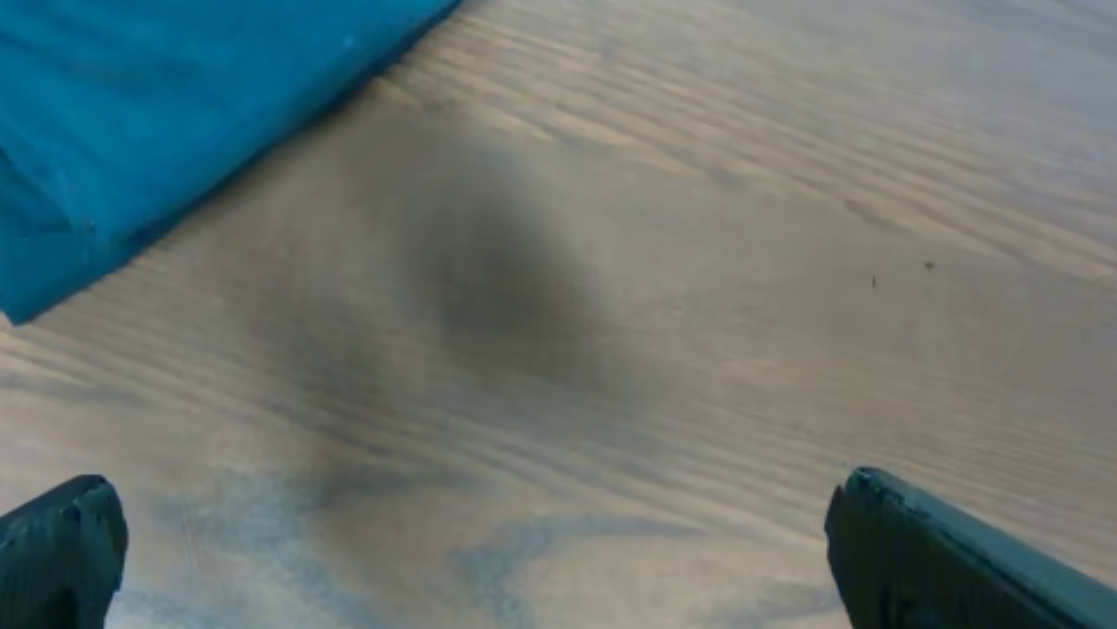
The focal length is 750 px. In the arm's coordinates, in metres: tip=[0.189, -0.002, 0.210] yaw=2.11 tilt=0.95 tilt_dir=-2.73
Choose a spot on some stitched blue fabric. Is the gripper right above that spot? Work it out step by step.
Stitched blue fabric: at (88, 5)
Going straight down, the gripper lands at: (371, 594)
Error right in the picture ≈ -0.134 m
Error up in the picture ≈ 0.207 m
Picture right, in the arm's axes = (cos(yaw), sin(yaw)) = (cos(2.11), sin(2.11)) = (-0.513, 0.858)
Picture up, in the arm's axes = (-sin(yaw), cos(yaw)) = (-0.858, -0.513)
Move = error right × picture right + error up × picture up = -0.134 × (-0.513, 0.858) + 0.207 × (-0.858, -0.513) = (-0.109, -0.221) m
New position = tip + move = (0.189, -0.002) + (-0.109, -0.221) = (0.080, -0.223) m
Length of the move = √((-0.109)² + (-0.221)²) = 0.246 m
Lined up (within 0.02 m)? 0.246 ≥ 0.02, so no
